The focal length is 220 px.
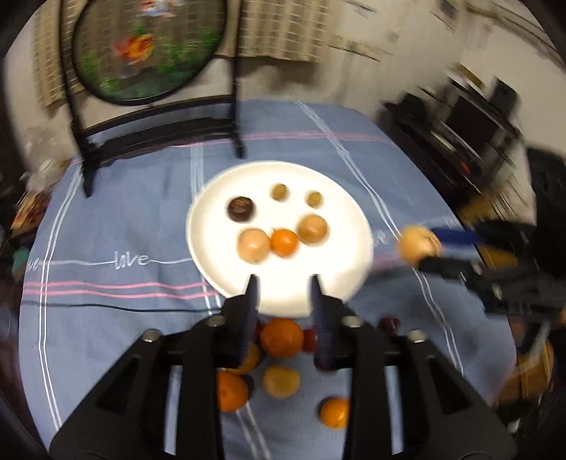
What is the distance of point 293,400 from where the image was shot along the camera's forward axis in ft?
0.592

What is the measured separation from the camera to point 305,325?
0.780 ft

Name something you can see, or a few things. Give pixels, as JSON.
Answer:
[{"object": "orange", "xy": [334, 412]}, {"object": "thin black cable", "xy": [107, 306]}]

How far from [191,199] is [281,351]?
25.9 cm

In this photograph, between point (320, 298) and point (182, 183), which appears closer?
point (320, 298)

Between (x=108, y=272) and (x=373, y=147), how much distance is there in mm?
596

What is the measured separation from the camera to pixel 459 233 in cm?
14.4

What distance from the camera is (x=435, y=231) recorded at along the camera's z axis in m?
0.158

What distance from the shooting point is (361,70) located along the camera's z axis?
3.049 ft

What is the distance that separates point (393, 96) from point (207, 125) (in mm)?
1270

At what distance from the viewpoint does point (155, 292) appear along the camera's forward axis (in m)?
0.225

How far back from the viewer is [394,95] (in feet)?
3.564

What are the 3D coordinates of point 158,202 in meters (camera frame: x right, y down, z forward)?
(-0.202, -0.036, 0.312)

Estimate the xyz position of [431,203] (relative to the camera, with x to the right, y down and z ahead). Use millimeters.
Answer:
(333, -47, 404)

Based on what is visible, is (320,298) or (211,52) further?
(211,52)

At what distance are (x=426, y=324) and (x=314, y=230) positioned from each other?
0.737 feet

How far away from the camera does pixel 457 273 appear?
111 mm

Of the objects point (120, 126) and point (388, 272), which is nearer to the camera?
point (388, 272)
